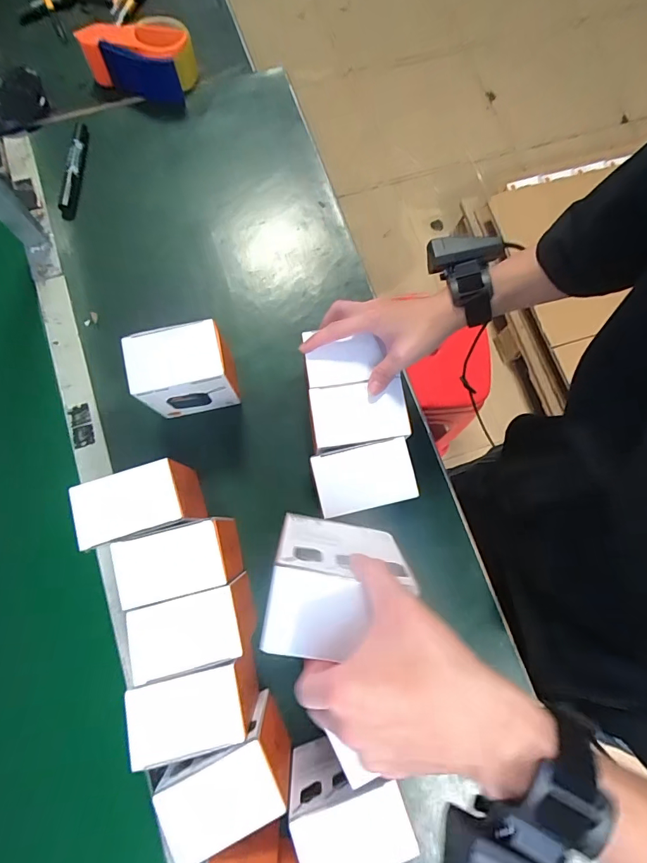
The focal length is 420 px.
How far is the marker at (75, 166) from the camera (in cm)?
59.5
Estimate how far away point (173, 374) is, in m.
0.454
